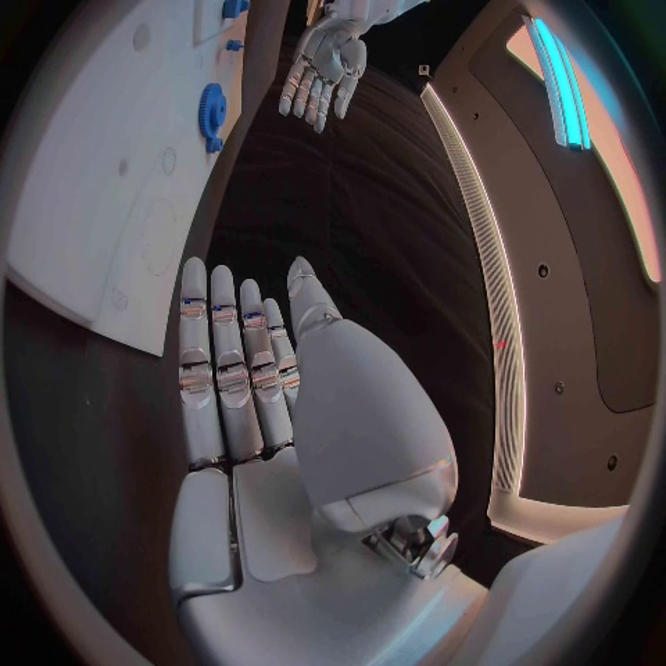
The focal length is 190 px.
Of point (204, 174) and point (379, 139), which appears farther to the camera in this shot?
point (379, 139)

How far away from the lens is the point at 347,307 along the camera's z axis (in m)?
0.694

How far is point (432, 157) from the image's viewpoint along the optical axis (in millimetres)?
1225

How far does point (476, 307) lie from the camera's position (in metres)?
1.053

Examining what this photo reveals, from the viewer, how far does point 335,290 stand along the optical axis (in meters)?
0.684

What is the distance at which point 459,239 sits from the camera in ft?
3.630

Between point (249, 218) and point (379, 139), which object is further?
point (379, 139)

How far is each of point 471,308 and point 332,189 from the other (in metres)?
1.037

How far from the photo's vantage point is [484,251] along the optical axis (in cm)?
117.5

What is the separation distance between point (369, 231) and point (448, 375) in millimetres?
708

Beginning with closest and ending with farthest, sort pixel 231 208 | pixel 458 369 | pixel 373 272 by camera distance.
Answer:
pixel 231 208 < pixel 373 272 < pixel 458 369

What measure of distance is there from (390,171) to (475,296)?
0.877 meters

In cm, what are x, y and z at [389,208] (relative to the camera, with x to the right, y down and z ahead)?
(31.8, -51.0, 85.9)

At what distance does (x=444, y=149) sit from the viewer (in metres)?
1.427

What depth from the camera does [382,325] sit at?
73.9 centimetres

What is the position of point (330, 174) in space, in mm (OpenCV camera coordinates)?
(17, -599, 769)

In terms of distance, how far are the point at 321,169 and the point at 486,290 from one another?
4.509ft

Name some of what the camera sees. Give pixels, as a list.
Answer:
- blue gear (211,113)
